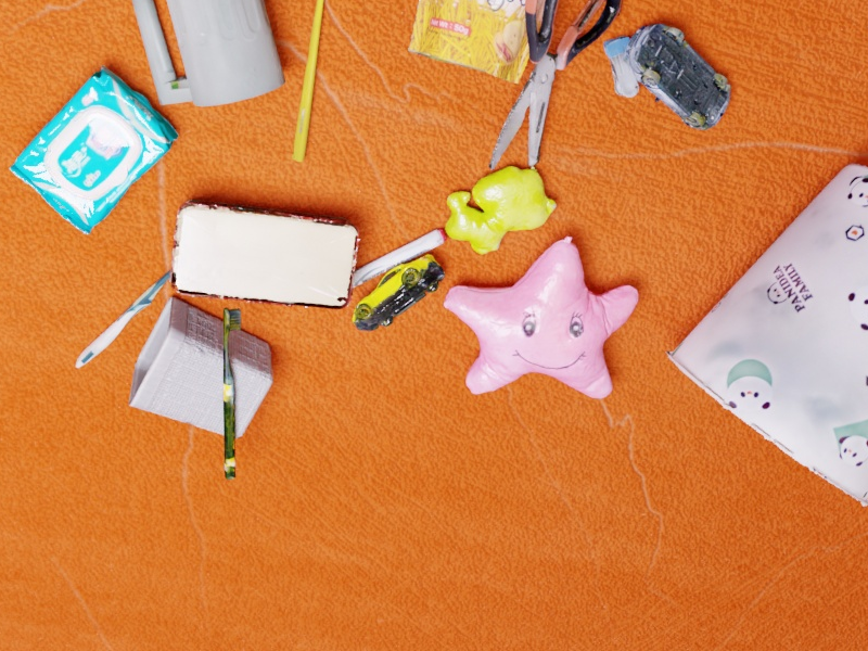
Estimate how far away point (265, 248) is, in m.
0.883
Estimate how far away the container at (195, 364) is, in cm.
97.0
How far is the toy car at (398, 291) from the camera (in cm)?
98.2
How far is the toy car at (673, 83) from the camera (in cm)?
92.5
